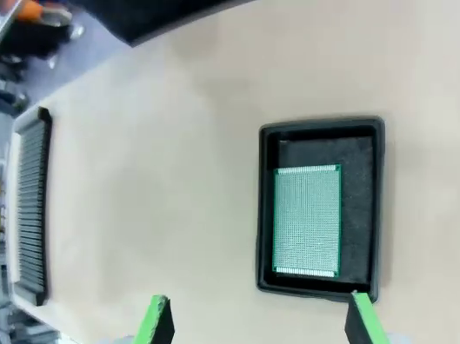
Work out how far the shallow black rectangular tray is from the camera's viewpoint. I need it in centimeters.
35.5 cm

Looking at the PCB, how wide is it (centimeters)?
7.7 cm

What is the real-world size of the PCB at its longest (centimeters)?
12.3 cm

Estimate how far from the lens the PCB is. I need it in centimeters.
34.4 cm

